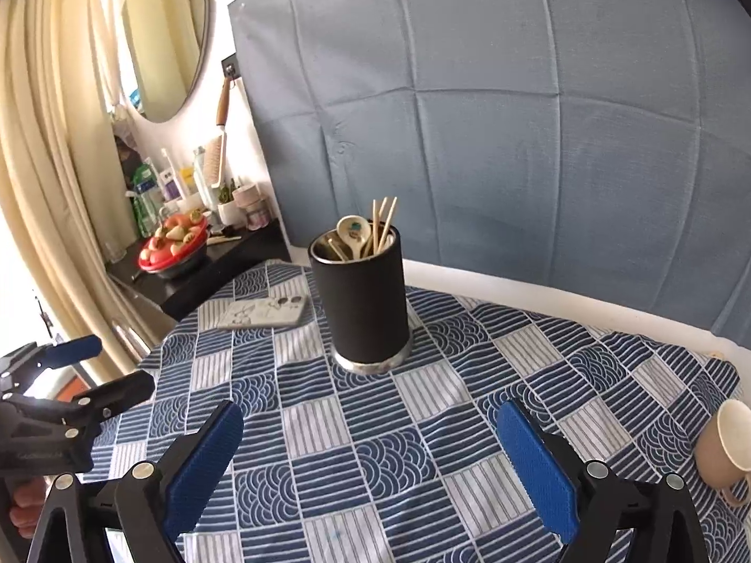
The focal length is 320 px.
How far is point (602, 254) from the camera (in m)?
0.376
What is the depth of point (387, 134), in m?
0.452
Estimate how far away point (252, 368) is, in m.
0.449
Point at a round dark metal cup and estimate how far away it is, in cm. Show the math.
Location: (362, 294)
Endpoints: (322, 306), (405, 296)
Apparent size = √((405 − 322)² + (306 − 296)²) = 84 px
Real size ≈ 9.8 cm
Depth = focal length × real size ÷ apparent size = 320 × 9.8 ÷ 84 = 37.3 cm
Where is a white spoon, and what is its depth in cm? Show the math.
Location: (353, 230)
Endpoints: (345, 216), (364, 246)
Apparent size = √((364 − 345)² + (246 − 216)²) = 36 px
Real size ≈ 4.5 cm
Depth = focal length × real size ÷ apparent size = 320 × 4.5 ÷ 36 = 40.0 cm
